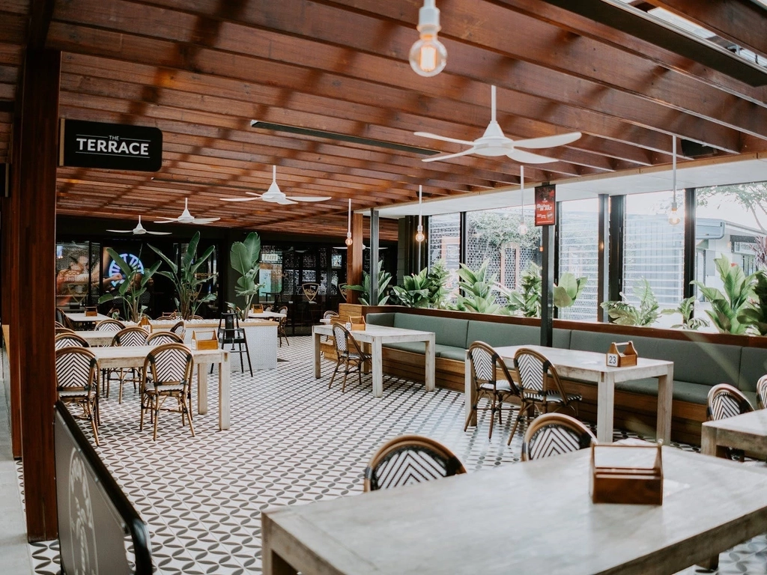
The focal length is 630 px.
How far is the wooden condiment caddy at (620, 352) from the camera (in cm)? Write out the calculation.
Edge pixels: (606, 355), (637, 355)
Real span ~ 28.8 cm
Span in the image = 637 - 606 = 31 px
Depth = focal length * real span / span in the image = 630 * 28.8 / 31 = 585.3 cm
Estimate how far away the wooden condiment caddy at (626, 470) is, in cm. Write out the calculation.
Edge pixels: (590, 474), (663, 475)
Real span ~ 26.0 cm
Span in the image = sqrt((663 - 590)**2 + (475 - 474)**2) = 73 px
Depth = focal length * real span / span in the image = 630 * 26.0 / 73 = 224.4 cm
